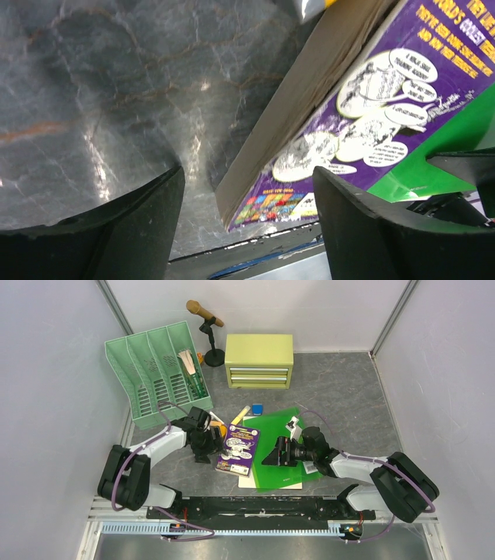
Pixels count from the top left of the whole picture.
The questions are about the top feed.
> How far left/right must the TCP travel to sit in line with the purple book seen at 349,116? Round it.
My estimate is 5 cm to the right.
